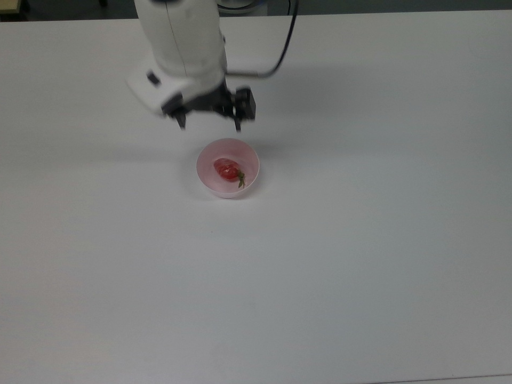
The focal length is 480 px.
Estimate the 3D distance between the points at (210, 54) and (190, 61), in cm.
2.6
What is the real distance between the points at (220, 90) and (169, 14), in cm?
18.2
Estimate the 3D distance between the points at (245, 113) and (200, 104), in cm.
8.7
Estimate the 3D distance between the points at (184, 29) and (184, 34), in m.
0.008
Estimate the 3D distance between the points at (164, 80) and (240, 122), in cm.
20.1
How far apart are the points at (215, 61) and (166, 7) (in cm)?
11.3
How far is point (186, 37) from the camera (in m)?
0.505
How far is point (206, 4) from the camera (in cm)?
48.8
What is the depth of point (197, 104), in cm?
65.1
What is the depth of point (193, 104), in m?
0.650
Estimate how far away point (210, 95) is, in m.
0.637
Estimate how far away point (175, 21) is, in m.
0.481
